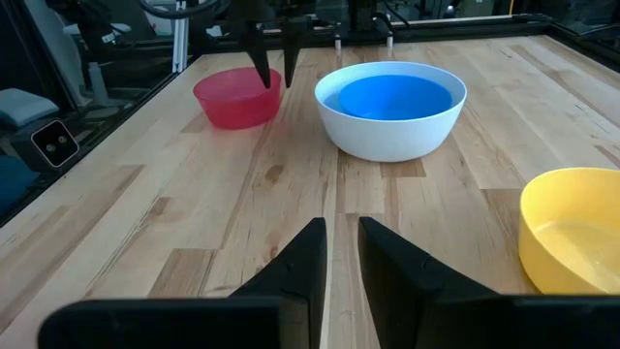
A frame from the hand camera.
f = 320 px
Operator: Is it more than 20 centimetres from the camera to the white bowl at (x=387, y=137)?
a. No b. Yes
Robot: b. Yes
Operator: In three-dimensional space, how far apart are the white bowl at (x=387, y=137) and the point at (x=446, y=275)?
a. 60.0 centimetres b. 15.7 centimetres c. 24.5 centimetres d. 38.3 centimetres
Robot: c. 24.5 centimetres
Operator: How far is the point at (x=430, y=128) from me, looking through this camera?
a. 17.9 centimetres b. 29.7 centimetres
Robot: b. 29.7 centimetres
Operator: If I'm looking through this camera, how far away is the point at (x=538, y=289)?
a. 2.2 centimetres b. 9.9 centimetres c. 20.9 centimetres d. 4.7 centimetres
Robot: c. 20.9 centimetres
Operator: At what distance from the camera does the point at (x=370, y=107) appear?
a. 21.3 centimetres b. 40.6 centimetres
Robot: b. 40.6 centimetres
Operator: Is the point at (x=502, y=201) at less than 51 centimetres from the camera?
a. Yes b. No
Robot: a. Yes
